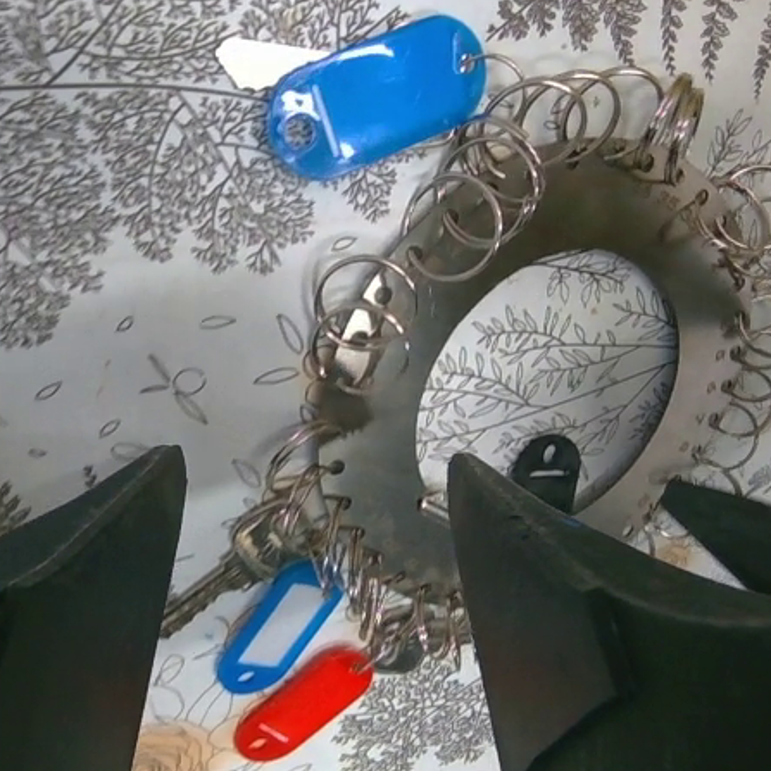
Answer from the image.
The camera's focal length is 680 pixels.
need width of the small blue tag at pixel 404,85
2.2 cm.
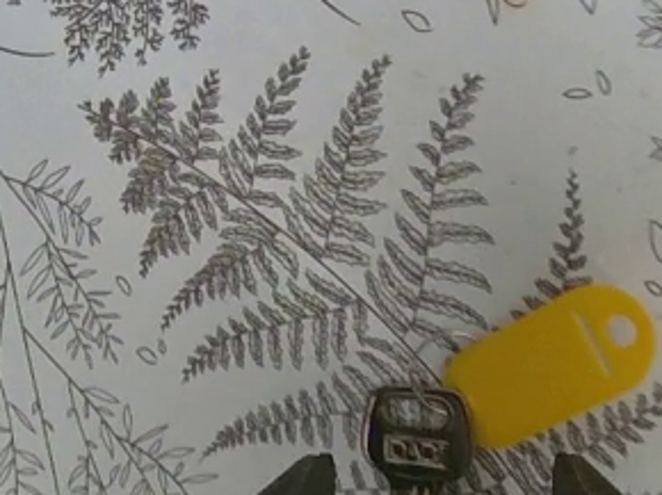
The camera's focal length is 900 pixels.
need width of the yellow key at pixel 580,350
2.1 cm.
